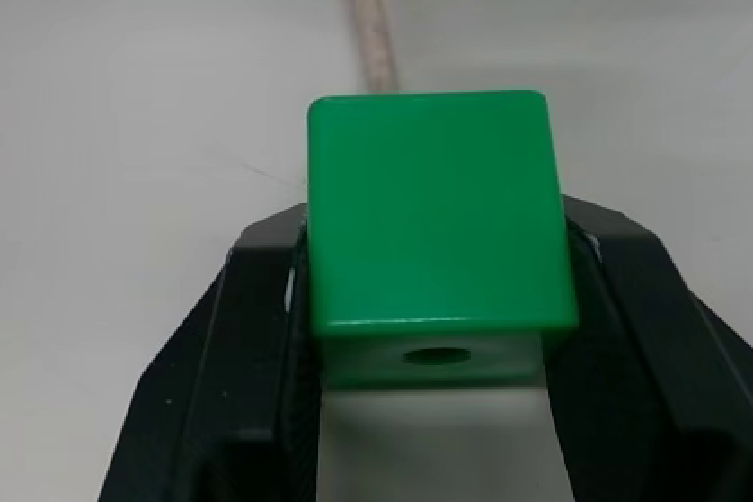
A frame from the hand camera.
Determine whether the green block is wider than 0.49 inches. (Y/N) Y
